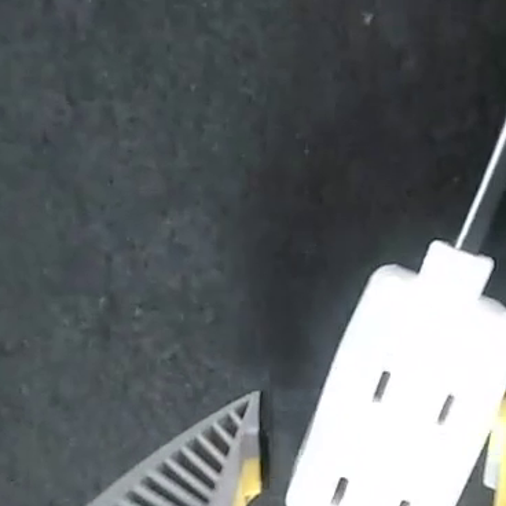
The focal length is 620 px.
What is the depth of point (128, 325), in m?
0.132
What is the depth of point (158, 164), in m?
0.121
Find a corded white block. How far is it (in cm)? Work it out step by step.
Position in the image: (428, 351)
Opposite edges: (331, 365), (491, 425)
Apparent size = sqrt((491 - 331)^2 + (425 - 365)^2) = 171 px
Real size ≈ 2.9 cm
Distance = focal length * real size / apparent size = 620 * 2.9 / 171 = 10.5 cm
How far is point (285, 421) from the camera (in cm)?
13.4
